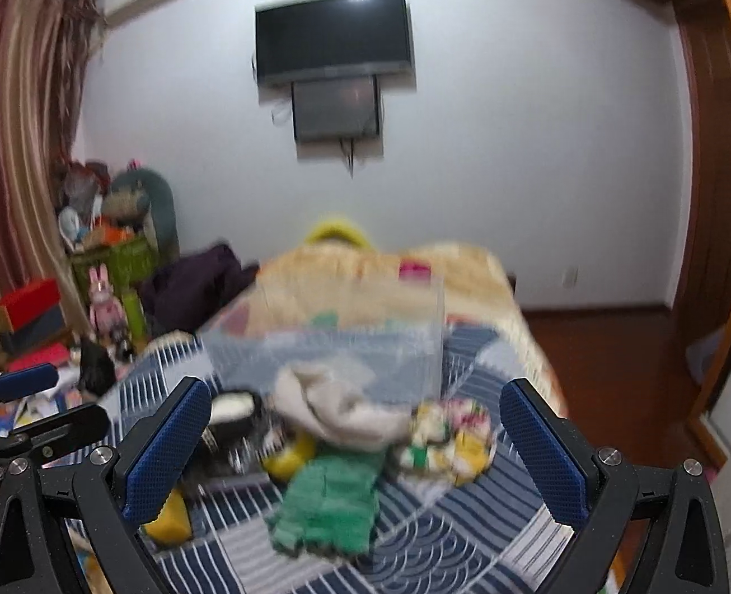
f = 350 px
1. closer one? the green plush at pixel (x=329, y=498) / the multicoloured toy at pixel (x=446, y=435)
The green plush
2. Tell me how far it is between pixel (x=604, y=292) and the green plush at pixel (x=329, y=498). In cm, please.
204.5 cm
3. Figure out whether pixel (x=419, y=99) or pixel (x=71, y=382) is nearer the camera.
Pixel (x=71, y=382)
4. How far away does pixel (x=427, y=256) sit from the point where this was shot (cm)?
91.4 cm
5. What's the depth of pixel (x=403, y=163) in this frame (cm)?
151.8 cm
